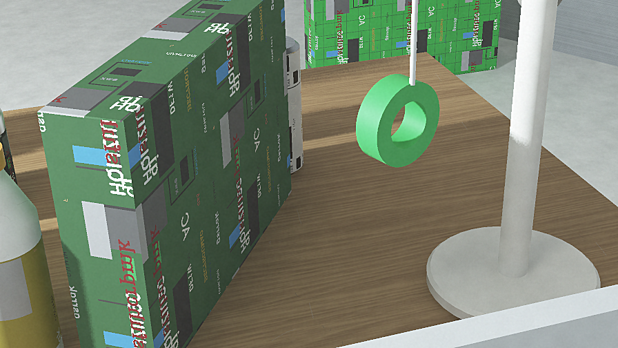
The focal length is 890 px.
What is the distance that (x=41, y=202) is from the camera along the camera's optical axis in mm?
860

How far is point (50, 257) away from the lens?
0.78m

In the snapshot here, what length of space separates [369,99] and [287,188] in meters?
0.31

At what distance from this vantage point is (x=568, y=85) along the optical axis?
2743 millimetres

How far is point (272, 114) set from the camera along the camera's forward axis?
784 millimetres

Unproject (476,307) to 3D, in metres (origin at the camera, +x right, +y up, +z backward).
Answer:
(0.127, -0.101, -0.676)

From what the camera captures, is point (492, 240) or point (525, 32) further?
point (492, 240)

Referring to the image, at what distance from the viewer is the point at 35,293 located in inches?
24.06

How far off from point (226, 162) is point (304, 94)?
39.6 centimetres

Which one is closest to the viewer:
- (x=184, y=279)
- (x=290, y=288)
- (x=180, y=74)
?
(x=180, y=74)

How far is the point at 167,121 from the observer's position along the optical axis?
23.02 inches

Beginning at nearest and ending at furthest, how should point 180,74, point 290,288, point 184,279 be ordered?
point 180,74
point 184,279
point 290,288

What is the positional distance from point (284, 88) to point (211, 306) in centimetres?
21.6

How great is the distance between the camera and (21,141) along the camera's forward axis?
97.9 centimetres

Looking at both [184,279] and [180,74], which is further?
[184,279]

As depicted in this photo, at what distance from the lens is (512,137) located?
0.66 m

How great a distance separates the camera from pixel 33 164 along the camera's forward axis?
93.0 cm

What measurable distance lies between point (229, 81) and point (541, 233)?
0.30 m

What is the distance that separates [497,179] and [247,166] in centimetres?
27.4

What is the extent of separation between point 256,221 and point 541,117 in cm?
26.5

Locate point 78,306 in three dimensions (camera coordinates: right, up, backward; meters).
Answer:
(-0.158, -0.091, -0.613)

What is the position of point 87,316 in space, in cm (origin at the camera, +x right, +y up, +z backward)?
(-15.3, -9.8, -61.4)
